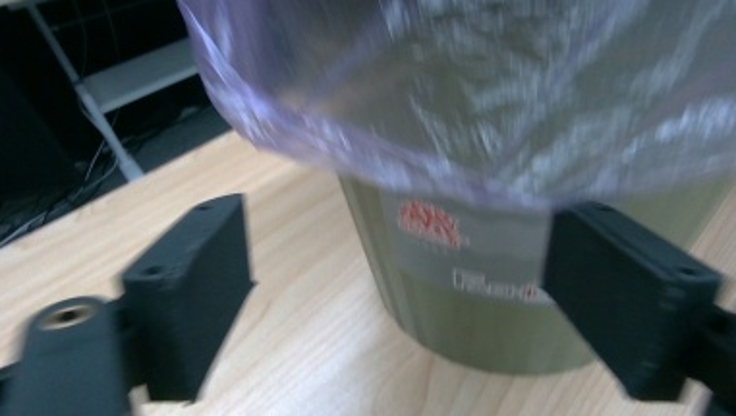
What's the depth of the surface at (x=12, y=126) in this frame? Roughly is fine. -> roughly 1.3 m
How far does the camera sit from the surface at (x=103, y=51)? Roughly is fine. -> roughly 1.7 m
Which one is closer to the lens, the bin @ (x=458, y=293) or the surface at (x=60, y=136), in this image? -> the bin @ (x=458, y=293)
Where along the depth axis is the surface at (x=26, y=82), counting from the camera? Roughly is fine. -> roughly 1.5 m
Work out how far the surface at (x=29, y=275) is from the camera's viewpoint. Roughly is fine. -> roughly 0.3 m
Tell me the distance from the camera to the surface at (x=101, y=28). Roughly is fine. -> roughly 1.7 m
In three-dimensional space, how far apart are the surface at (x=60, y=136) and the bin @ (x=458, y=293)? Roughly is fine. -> roughly 2.0 m
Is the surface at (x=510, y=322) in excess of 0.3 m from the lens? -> no
